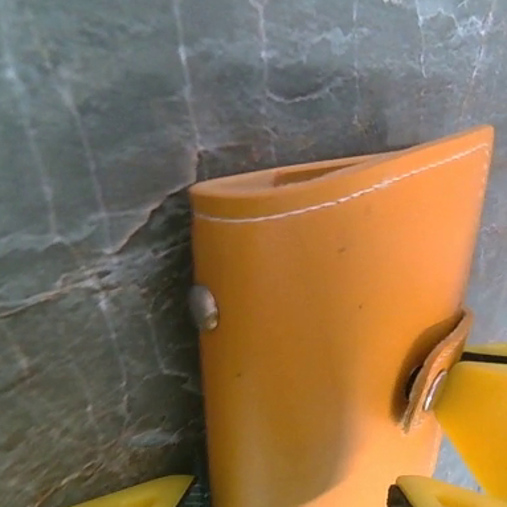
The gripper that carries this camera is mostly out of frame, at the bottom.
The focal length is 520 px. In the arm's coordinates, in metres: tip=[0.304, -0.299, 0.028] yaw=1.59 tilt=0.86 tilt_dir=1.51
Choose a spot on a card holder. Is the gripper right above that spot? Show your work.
Card holder: pixel (322, 384)
Going straight down, the gripper lands at: (295, 498)
Offset right in the picture: about 0.006 m
Offset up in the picture: about 0.023 m
Picture right, in the arm's axes = (cos(yaw), sin(yaw)) = (cos(1.59), sin(1.59)) = (-0.019, 1.000)
Picture up, in the arm's axes = (-sin(yaw), cos(yaw)) = (-1.000, -0.019)
Move = offset right * picture right + offset up * picture up = 0.006 * (-0.019, 1.000) + 0.023 * (-1.000, -0.019) = (-0.023, 0.006) m
Goal = tip + move = (0.304, -0.299) + (-0.023, 0.006) = (0.281, -0.293) m
Length of the move = sqrt((-0.023)^2 + 0.006^2) = 0.024 m
Lined up (within 0.02 m)? 0.024 >= 0.02, so no
